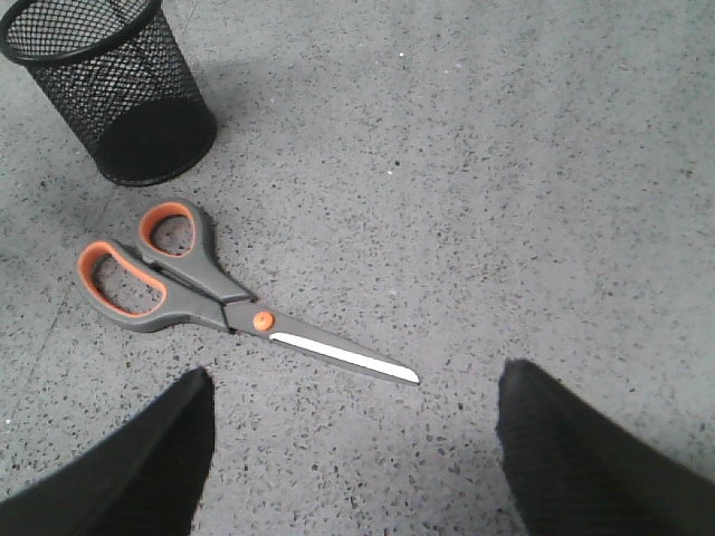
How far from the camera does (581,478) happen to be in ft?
0.26

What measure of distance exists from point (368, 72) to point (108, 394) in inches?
10.27

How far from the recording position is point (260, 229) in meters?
0.31

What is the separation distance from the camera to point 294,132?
35.8 cm

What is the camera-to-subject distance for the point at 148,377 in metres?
0.27

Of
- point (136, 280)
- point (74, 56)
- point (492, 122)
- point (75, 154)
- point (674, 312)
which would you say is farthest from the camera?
point (75, 154)

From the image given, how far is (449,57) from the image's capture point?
14.93 inches

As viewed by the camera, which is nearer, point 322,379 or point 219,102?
point 322,379

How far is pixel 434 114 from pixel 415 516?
0.23 meters

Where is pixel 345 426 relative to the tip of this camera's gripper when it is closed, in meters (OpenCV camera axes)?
(-0.008, 0.043, 0.124)

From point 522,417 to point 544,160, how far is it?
9.38 inches

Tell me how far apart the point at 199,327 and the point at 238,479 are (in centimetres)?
8.1

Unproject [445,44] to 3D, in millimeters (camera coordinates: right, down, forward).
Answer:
(59, -150, 389)

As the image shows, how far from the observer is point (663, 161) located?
29.9cm

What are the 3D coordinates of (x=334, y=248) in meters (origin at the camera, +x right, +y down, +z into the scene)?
(-0.015, -0.004, 0.298)

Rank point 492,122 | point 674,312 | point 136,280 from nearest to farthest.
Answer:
point 674,312 < point 136,280 < point 492,122

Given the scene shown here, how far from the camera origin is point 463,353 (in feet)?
0.83

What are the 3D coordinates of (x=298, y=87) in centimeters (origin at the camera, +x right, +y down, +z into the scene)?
(-4.4, -11.9, 38.5)

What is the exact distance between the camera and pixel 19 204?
35.7cm

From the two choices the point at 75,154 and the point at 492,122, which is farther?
the point at 75,154

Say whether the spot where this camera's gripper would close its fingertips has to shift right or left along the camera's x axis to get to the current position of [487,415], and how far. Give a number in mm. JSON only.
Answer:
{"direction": "right", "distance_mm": 53}

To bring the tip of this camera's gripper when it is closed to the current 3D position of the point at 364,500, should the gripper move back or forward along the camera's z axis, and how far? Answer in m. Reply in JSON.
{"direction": "forward", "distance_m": 0.105}

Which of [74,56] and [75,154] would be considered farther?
[75,154]

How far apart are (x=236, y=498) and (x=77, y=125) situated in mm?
230

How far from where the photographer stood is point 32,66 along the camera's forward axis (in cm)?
28.6

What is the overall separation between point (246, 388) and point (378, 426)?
66 mm

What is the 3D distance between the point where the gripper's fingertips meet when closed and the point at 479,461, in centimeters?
12.8
